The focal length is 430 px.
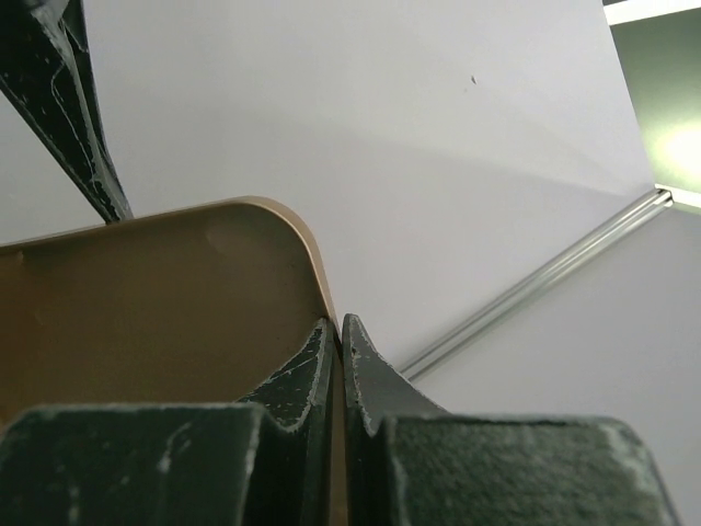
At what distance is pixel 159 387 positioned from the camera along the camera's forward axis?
164 millimetres

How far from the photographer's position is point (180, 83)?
58.5 centimetres

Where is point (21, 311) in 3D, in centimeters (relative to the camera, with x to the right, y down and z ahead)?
(-12.4, 1.7, 16.0)

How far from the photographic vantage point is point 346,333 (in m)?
0.12

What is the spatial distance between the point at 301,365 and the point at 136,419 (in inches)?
2.60

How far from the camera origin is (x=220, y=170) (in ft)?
2.09

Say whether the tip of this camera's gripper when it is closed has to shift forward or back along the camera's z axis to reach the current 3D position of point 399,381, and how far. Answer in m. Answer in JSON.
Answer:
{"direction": "back", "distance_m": 0.060}

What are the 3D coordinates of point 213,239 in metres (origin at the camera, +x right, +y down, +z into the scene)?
(-0.045, -0.009, 0.140)

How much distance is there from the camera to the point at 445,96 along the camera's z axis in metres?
0.67

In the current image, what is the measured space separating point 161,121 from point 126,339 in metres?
0.53

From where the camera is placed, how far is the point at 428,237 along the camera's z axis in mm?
754

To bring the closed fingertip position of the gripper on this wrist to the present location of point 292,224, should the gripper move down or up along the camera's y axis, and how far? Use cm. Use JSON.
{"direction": "up", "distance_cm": 3.3}

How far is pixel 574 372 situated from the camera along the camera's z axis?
65.8 cm

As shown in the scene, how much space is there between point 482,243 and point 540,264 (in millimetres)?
143

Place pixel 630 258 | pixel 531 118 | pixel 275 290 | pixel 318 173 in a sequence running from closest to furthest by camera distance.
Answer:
pixel 275 290 < pixel 318 173 < pixel 531 118 < pixel 630 258

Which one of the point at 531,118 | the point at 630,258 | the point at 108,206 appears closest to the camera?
the point at 108,206

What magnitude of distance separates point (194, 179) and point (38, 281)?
20.04 inches

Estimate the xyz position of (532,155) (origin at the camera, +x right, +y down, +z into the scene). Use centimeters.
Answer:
(31.8, -19.4, 74.4)

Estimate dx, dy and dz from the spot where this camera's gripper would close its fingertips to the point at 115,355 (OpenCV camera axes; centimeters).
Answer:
(-8.5, 1.3, 1.2)

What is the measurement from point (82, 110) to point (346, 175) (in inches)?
21.08

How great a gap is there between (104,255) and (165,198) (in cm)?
52.9

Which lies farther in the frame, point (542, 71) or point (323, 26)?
point (542, 71)

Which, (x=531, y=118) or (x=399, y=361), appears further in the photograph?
(x=399, y=361)

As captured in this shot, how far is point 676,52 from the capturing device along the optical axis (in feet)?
3.65

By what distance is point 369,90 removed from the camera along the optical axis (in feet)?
2.11

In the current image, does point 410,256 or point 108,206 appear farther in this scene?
point 410,256

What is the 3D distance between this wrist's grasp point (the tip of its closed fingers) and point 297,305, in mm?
16
